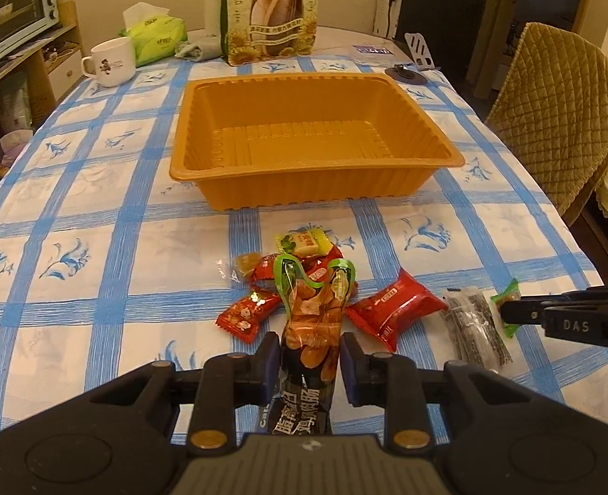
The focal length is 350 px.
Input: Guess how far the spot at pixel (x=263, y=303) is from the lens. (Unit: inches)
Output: Roughly 9.8in.
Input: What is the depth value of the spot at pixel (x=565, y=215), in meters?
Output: 0.767m from the camera.
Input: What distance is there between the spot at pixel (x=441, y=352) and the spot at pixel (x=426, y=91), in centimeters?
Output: Estimated: 51.4cm.
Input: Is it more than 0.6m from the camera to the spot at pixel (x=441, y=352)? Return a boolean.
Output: False
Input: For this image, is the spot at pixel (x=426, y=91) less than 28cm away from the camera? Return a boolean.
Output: False
